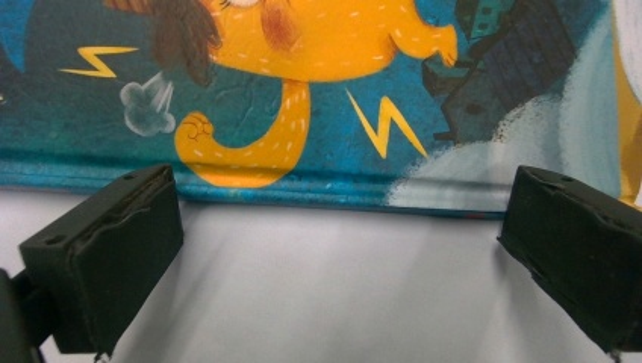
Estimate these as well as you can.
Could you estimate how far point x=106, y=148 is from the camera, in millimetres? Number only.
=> 87
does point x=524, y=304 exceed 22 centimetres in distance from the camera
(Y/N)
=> N
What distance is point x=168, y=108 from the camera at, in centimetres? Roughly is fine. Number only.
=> 9
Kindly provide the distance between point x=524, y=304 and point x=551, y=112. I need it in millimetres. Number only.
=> 53
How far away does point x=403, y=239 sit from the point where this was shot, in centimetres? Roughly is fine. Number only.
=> 10
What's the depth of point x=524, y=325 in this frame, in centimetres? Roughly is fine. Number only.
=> 9
